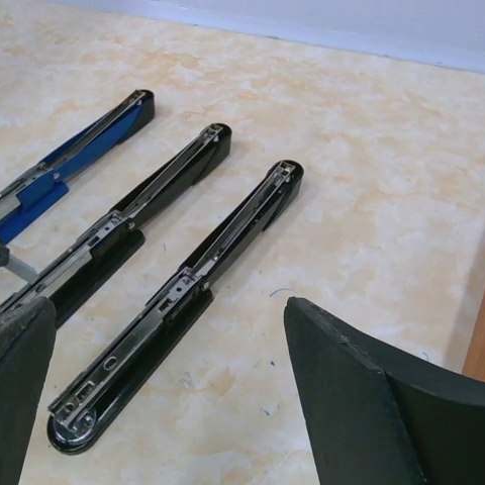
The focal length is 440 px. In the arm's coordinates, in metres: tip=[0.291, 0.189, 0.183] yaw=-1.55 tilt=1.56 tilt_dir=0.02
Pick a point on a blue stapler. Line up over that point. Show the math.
Blue stapler: at (6, 214)
Where the gripper would land: (207, 445)
Gap right in the picture ≈ -0.174 m
Gap up in the picture ≈ 0.198 m
Picture right, in the arm's axes = (cos(yaw), sin(yaw)) = (cos(-1.55), sin(-1.55)) = (0.021, -1.000)
Picture up, in the arm's axes = (-sin(yaw), cos(yaw)) = (1.000, 0.021)
Move = gap right × picture right + gap up × picture up = -0.174 × (0.021, -1.000) + 0.198 × (1.000, 0.021) = (0.194, 0.178) m
New position = tip + move = (0.291, 0.189) + (0.194, 0.178) = (0.485, 0.367) m
Distance to move = √(0.194² + 0.178²) = 0.263 m
Lined up before moving (within 0.02 m)? 0.263 ≥ 0.02, so no
